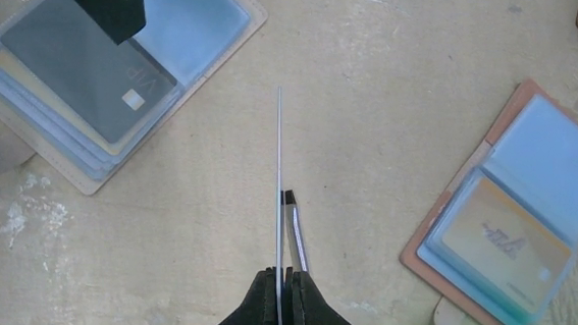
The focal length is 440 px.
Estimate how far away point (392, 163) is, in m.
0.297
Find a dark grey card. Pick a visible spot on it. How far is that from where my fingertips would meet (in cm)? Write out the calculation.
Where the fingertips would meet: at (285, 258), depth ≈ 14.8 cm
Dark grey card: at (101, 74), depth ≈ 25.3 cm
Ahead = object depth − fingertip depth = 25.3 − 14.8 = 10.5 cm
Right of the fingertips ≈ -10.7 cm
Down from the fingertips ≈ -8.7 cm
Straight-line distance = √(ahead² + right² + down²) = √(10.5² + (-10.7)² + (-8.7)²) = 17.3 cm
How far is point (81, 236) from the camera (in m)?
0.263
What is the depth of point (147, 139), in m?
0.270
